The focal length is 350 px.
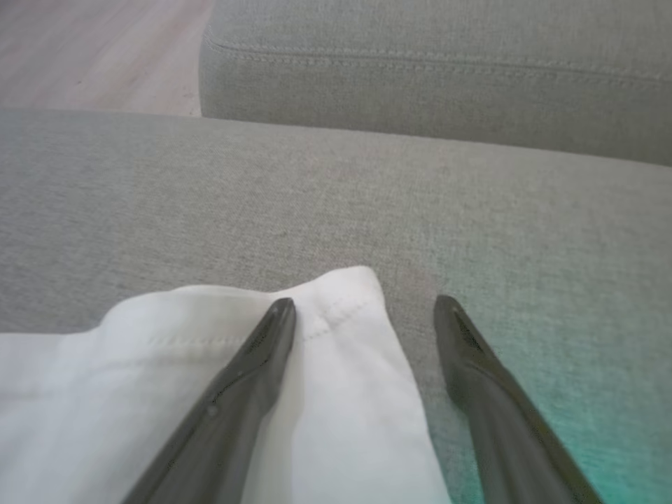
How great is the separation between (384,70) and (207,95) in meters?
0.16

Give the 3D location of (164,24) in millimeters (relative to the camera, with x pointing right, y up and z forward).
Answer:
(-512, 682, 1100)

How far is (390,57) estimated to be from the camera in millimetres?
250

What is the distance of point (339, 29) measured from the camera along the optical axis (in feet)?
0.87

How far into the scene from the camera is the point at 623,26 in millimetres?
208

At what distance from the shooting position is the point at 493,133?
0.24 metres

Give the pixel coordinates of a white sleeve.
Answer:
[330,393]

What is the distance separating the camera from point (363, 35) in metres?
0.26

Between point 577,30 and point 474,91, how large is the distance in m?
0.07

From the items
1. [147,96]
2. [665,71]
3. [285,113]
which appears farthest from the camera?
[147,96]

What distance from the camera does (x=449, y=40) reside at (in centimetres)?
23.9

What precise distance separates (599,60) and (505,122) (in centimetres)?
6.3

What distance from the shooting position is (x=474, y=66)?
0.765 ft

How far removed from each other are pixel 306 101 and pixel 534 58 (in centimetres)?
16.2

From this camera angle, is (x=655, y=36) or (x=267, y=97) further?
(x=267, y=97)

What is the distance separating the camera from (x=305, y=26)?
274mm

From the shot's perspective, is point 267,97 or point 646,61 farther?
point 267,97

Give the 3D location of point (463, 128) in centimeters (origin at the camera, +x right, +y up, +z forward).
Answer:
(9.1, 8.9, 24.9)
